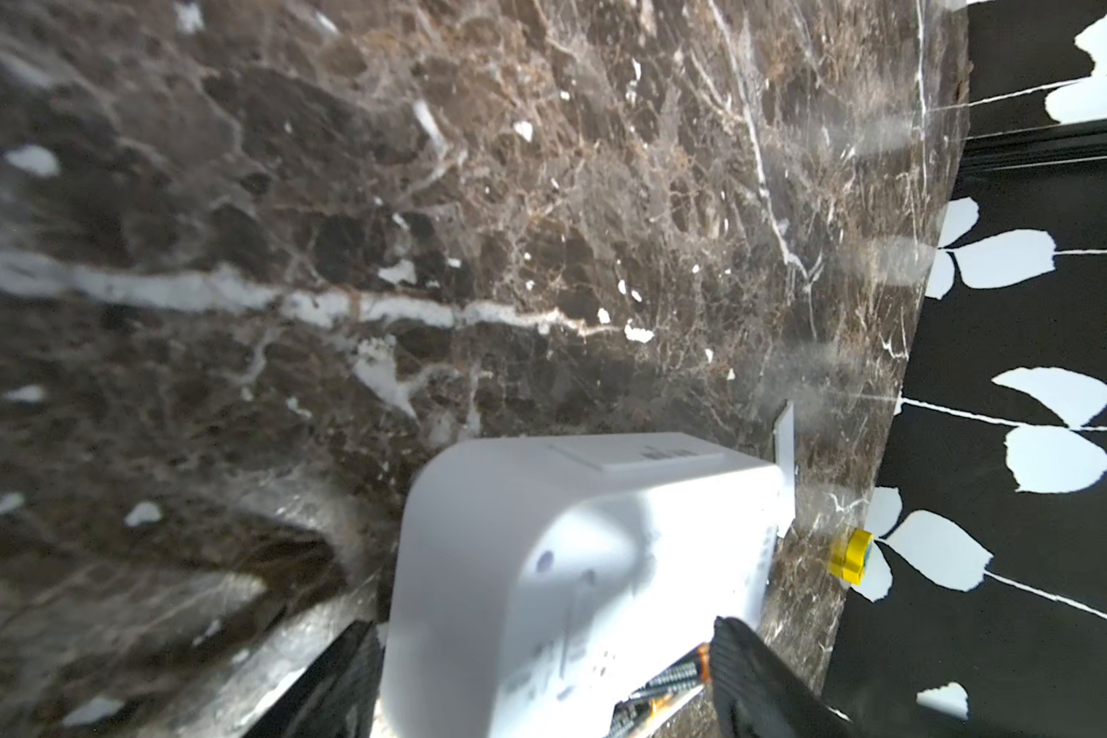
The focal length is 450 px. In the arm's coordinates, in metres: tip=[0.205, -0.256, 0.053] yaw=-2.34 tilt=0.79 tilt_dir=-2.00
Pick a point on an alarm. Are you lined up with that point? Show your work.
Alarm: at (568, 551)
Where the gripper would land, going straight down: (538, 638)
Error right in the picture ~ 0.000 m
Error up in the picture ~ 0.023 m
Picture right, in the arm's axes = (cos(yaw), sin(yaw)) = (cos(-2.34), sin(-2.34)) = (-0.696, -0.718)
Picture up, in the arm's axes = (-sin(yaw), cos(yaw)) = (0.718, -0.696)
Move = error right * picture right + error up * picture up = 0.000 * (-0.696, -0.718) + 0.023 * (0.718, -0.696) = (0.017, -0.016) m
Target = tip + move = (0.205, -0.256) + (0.017, -0.016) = (0.222, -0.272) m
Length of the move = sqrt(0.017**2 + (-0.016)**2) = 0.023 m
Lined up (within 0.02 m)? 0.023 >= 0.02, so no
